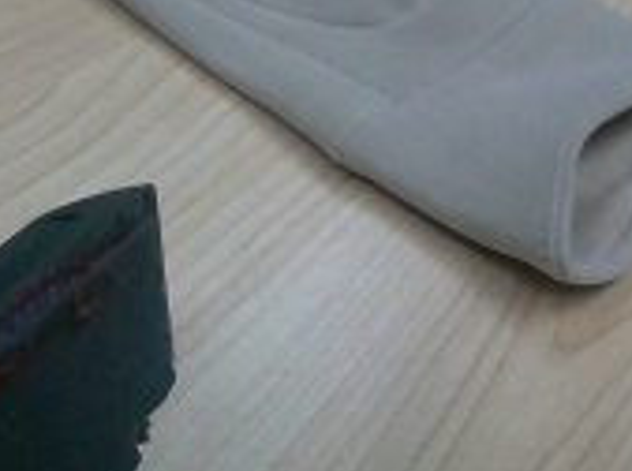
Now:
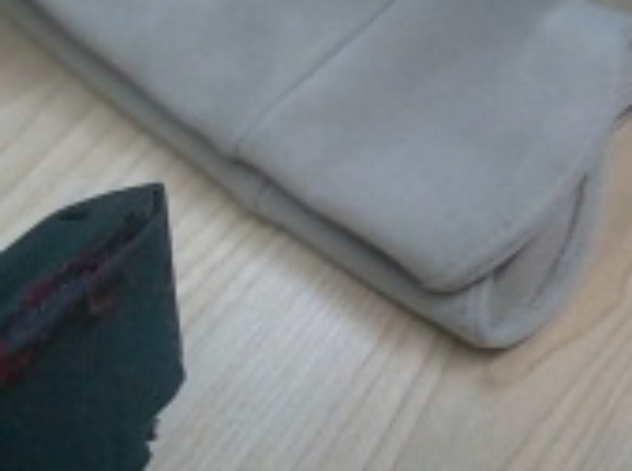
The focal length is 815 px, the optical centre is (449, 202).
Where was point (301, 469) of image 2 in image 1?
[380, 413]
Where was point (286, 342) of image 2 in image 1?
[364, 295]
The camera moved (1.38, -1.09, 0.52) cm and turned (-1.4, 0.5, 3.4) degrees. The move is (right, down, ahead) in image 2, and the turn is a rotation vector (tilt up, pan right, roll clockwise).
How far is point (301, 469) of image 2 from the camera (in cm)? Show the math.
Match in image 1: (380, 413)
Lens distortion: small
Without the rotation = (380, 413) rotated by (1.4, -0.5, -3.4) degrees = (385, 396)
Shift in x = 385 − 301 = 84 px
Pixels from centre = 385 − 449 = -64 px
Depth = (focal length × move right − pixels from centre × move ahead) / shift = (815 × 1.38 − (-64) × 0.52) / 84 = (1124.7 − (-33.28)) / 84 = 1157.98 / 84 = 13.8 cm
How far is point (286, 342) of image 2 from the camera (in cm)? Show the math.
Match in image 1: (364, 295)
Lens distortion: small
Without the rotation = (364, 295) rotated by (1.4, -0.5, -3.4) degrees = (362, 280)
Shift in x = 362 − 286 = 76 px
Pixels from centre = 362 − 449 = -87 px
Depth = (focal length × move right − pixels from centre × move ahead) / shift = (815 × 1.38 − (-87) × 0.52) / 76 = (1124.7 − (-45.24)) / 76 = 1169.94 / 76 = 15.4 cm
